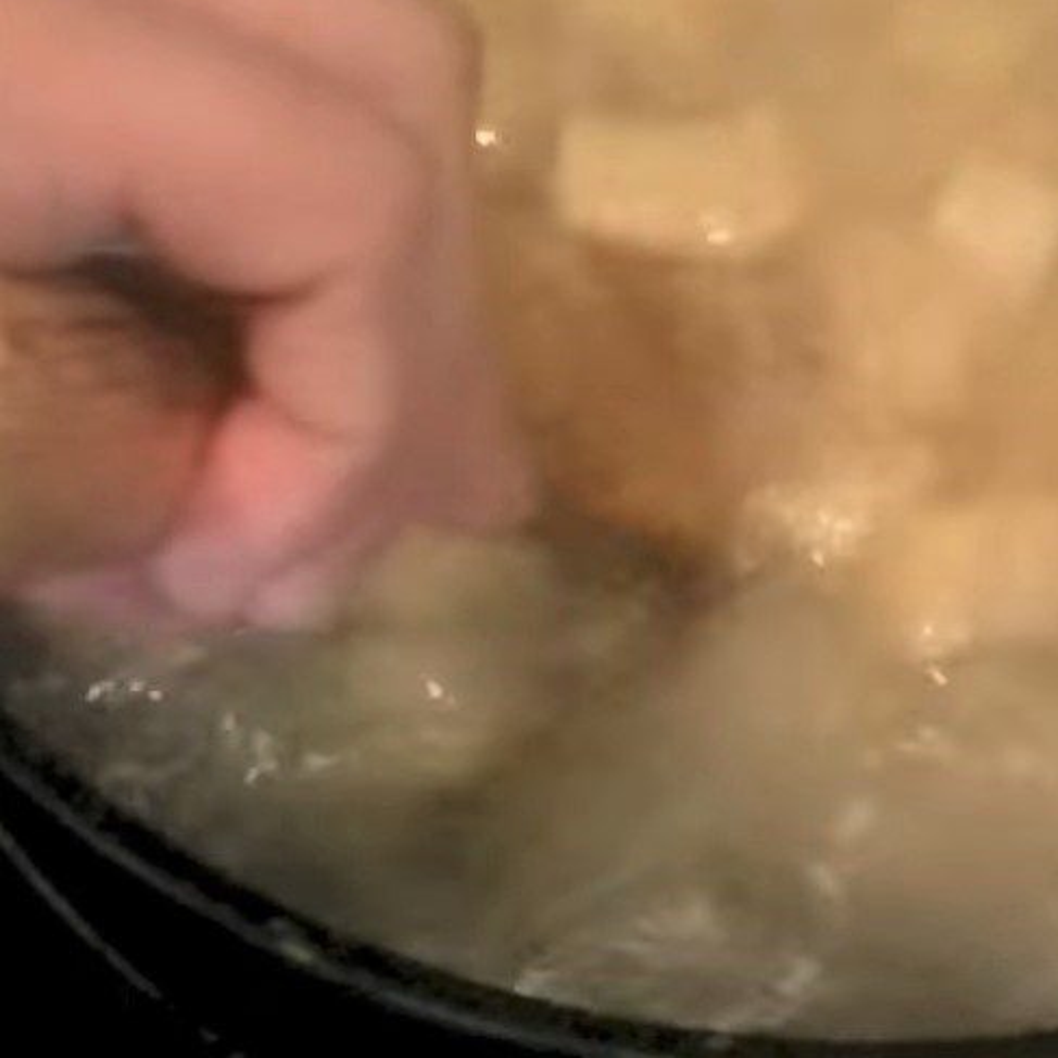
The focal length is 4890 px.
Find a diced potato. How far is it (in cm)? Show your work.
Pixel: (681, 183)
Edges: (555, 177), (807, 192)
Size in pixels = √((807 - 555)² + (192 - 177)²) = 252 px
Actual size ≈ 3.2 cm
Distance = focal length × actual size / size in pixels = 4890 × 3.2 / 252 = 62.1 cm
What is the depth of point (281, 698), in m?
0.563
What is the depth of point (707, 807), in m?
0.561
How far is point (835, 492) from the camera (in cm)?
59.0
